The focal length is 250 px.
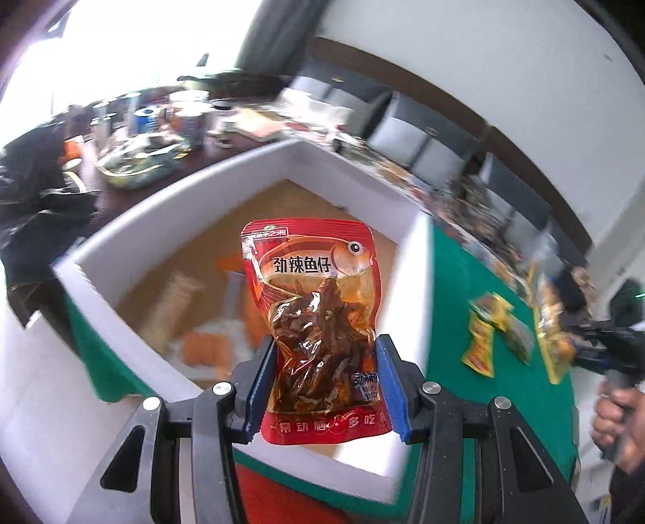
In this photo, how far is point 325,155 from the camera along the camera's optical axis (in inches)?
18.13

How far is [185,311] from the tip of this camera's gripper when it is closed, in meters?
0.194

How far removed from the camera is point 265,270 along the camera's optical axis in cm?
12.0

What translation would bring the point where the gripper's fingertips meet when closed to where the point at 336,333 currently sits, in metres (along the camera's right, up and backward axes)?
(0.005, 0.009, 0.019)

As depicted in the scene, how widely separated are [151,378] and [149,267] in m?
0.187

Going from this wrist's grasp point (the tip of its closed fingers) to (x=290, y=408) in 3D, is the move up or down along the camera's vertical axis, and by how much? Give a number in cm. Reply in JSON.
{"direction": "down", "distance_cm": 2.0}

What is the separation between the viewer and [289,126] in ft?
3.321

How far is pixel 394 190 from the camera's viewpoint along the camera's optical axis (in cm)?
45.3

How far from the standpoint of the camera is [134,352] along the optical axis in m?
0.125

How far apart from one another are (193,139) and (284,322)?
0.737 m

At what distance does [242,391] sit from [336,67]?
168.7 cm

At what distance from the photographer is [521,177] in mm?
1115

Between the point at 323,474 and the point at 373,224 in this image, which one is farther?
the point at 373,224

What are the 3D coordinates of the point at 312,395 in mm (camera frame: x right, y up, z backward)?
(-6, -50, -97)

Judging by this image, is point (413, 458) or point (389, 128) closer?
point (413, 458)

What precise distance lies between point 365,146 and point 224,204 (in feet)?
3.552

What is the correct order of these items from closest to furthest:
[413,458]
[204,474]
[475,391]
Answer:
[204,474], [413,458], [475,391]

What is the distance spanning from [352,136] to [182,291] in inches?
48.93

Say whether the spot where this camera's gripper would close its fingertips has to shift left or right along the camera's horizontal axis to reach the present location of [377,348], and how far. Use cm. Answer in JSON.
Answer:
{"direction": "right", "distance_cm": 2.3}

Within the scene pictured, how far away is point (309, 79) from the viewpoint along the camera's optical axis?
1.132 meters

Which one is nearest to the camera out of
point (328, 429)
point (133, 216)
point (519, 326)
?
point (328, 429)

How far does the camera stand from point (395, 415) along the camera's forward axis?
7.4cm

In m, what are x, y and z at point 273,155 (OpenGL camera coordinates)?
(-0.094, 0.219, -0.402)

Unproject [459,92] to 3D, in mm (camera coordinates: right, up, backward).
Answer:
(831, 1150, -1053)

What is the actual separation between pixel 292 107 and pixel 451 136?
92.3cm

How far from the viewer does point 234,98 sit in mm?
1096
